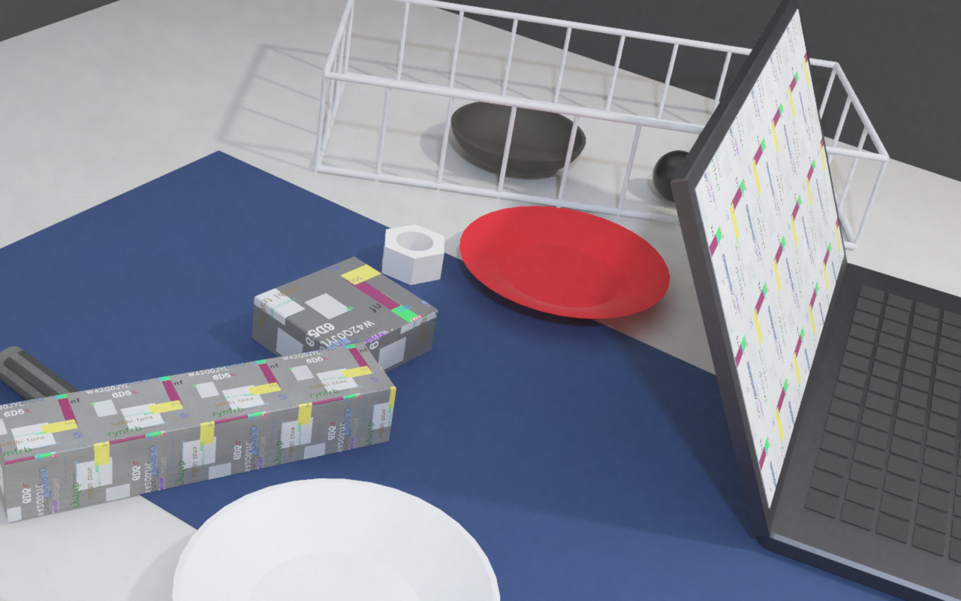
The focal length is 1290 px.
the surface at <526, 25>/the box at <188, 428> farther from lens = the surface at <526, 25>
the plate at <564, 262> depth (from camera) = 88.0 cm
depth at the bowl at <526, 137> = 103.7 cm
depth to the surface at <320, 415> = 66.3 cm
lens-to-surface at <649, 145> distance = 107.5 cm
